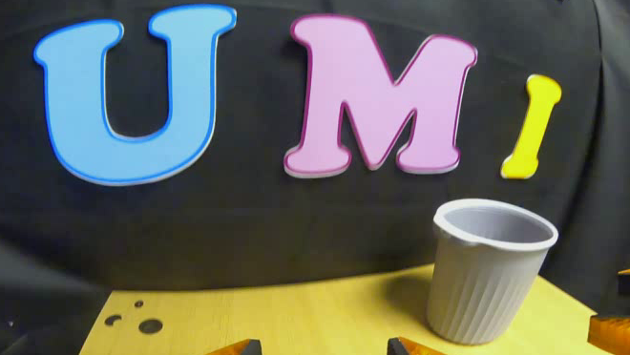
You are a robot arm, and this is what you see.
Which of the wooden desktop located at (326, 315) and the bin located at (487, 268) is at the greater distance from the camera?
wooden desktop
Could you estimate how far the spot at pixel (195, 183) is from the camera in m? No need to be exact. Number only.
0.43
Report the depth value at the spot at pixel (448, 6). Answer in m. No need to be exact. Number only.
0.36
